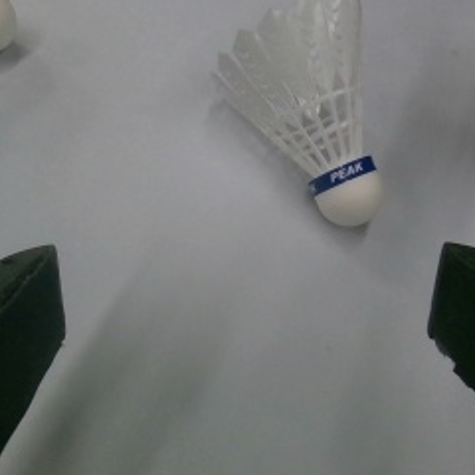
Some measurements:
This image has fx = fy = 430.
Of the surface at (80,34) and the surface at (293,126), the surface at (80,34) is lower.
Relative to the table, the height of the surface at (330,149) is 2.5 cm.
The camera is 14.1 cm above the table.
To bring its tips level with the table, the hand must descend 4.1 cm.
